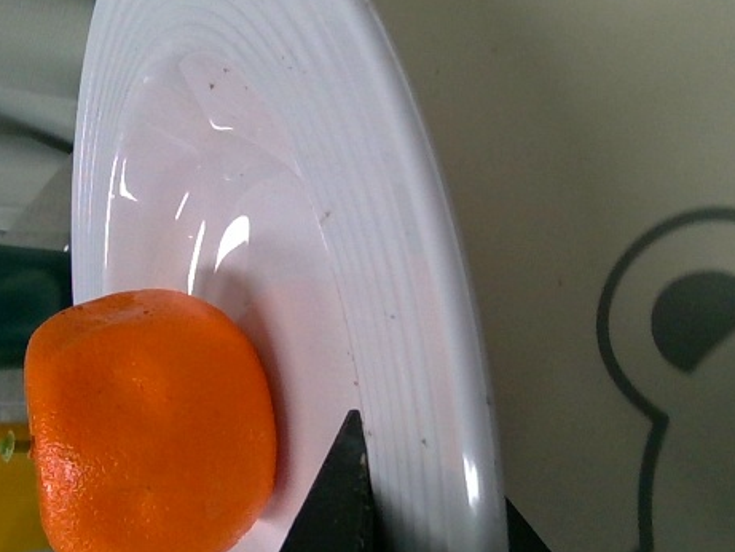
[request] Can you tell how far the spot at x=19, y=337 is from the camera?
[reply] Roughly 0.316 metres from the viewpoint.
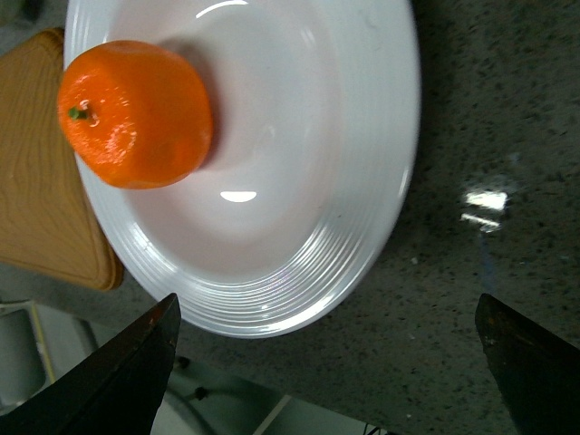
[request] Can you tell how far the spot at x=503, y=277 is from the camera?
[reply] Roughly 0.144 metres from the viewpoint.
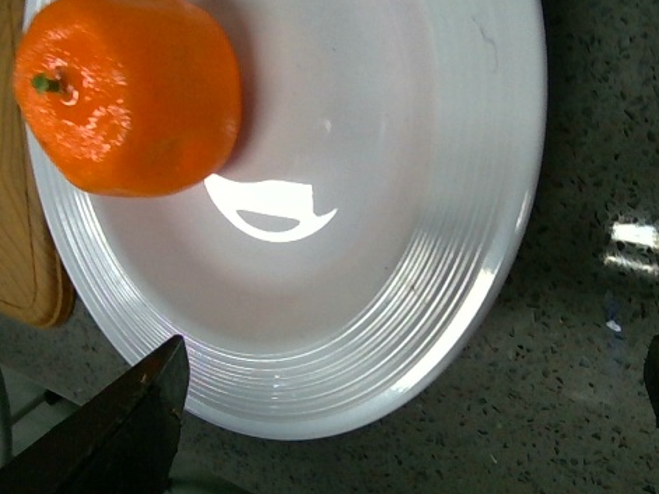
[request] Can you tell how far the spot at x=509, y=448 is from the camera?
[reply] Roughly 0.182 metres from the viewpoint.
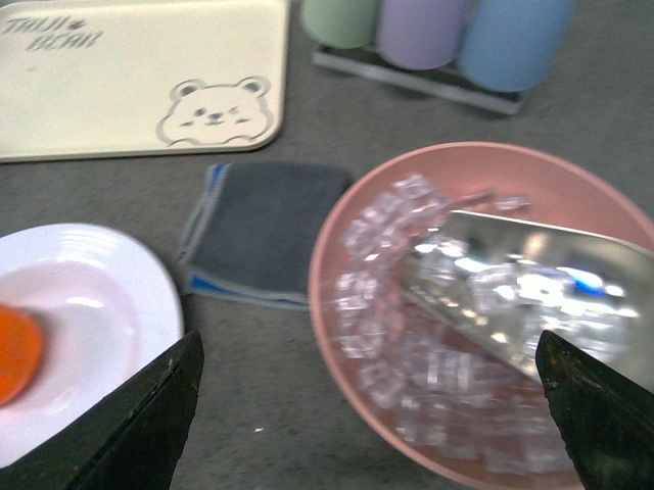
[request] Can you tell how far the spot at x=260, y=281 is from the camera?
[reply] Roughly 0.321 metres from the viewpoint.
